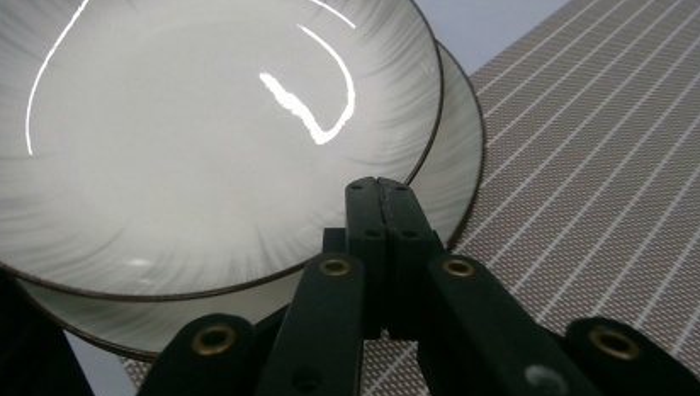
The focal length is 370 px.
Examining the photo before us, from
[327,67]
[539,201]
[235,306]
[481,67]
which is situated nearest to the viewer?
[235,306]

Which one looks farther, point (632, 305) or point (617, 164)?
point (617, 164)

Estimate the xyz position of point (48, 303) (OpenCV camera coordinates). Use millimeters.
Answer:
(-90, 32, 108)

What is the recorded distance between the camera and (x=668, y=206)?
161 millimetres

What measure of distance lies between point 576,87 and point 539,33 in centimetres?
5.0

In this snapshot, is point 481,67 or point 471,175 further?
point 481,67

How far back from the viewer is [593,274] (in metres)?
0.145

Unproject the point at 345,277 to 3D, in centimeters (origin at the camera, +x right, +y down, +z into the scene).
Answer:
(-0.1, 1.5, 6.9)

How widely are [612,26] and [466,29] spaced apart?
0.092 meters

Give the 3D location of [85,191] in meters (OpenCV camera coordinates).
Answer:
(-0.113, -0.003, 0.156)

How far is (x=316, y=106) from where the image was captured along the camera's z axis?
179 millimetres

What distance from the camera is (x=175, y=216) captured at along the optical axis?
0.153 meters

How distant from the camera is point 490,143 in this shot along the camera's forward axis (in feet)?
0.596

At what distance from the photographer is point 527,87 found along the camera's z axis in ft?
0.664

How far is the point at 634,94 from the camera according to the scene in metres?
0.199

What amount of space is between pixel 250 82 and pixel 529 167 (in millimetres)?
141

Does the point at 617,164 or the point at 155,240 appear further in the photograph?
the point at 617,164

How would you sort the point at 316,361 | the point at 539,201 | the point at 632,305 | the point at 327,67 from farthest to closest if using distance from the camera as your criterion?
the point at 327,67, the point at 539,201, the point at 632,305, the point at 316,361

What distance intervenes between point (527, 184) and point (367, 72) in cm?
9.3

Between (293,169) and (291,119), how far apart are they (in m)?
0.027

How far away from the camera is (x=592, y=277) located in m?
0.144

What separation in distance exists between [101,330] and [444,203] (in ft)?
0.383

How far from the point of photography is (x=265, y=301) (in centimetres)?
11.9
